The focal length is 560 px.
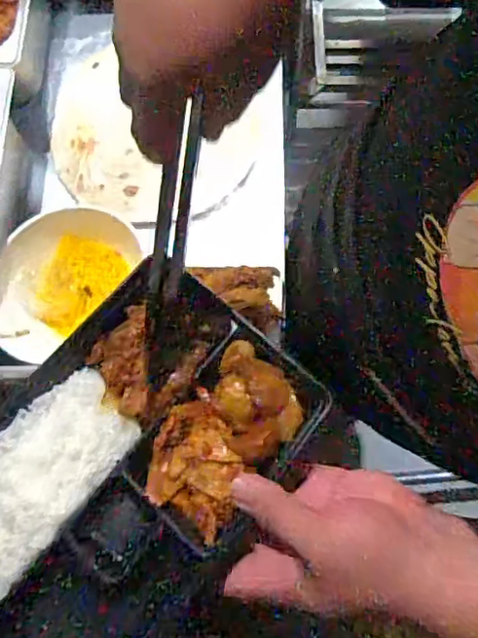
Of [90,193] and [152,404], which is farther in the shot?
[90,193]

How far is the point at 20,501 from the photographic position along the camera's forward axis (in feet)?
1.440

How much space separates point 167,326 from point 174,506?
12.4 cm

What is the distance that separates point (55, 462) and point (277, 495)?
0.531 feet

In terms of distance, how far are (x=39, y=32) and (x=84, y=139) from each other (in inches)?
6.52

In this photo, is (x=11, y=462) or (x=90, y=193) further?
(x=90, y=193)

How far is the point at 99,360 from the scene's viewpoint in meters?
0.461

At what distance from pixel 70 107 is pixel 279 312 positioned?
1.252ft

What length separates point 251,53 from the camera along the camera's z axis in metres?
0.348

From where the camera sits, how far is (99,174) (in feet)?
2.323

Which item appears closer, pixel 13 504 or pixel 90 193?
pixel 13 504

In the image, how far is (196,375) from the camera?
0.451 metres

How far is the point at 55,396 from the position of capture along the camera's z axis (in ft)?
1.501

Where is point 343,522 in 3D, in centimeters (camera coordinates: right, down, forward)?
(6.8, 12.2, 39.4)

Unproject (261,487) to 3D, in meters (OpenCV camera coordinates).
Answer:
(0.017, 0.103, 0.407)

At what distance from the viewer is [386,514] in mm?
400

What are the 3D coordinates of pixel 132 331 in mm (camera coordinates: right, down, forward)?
(-81, 4, 464)

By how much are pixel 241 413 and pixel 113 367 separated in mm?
105

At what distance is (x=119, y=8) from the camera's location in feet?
1.032

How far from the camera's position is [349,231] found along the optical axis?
43.7 centimetres

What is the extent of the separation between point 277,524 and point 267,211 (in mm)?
395
